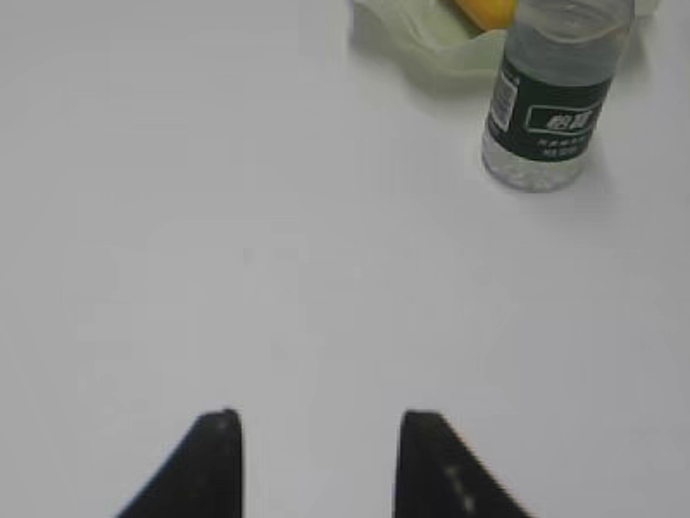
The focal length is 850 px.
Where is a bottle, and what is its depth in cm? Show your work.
Pixel: (577, 7)
Endpoints: (516, 7), (625, 43)
Span in the image = √((625 - 516)² + (43 - 7)²) = 115 px
True span ≈ 5.5 cm
Depth = focal length · true span / span in the image = 850 · 5.5 / 115 = 40.7 cm
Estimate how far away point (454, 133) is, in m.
0.513
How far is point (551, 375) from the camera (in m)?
0.398
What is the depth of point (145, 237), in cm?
45.5
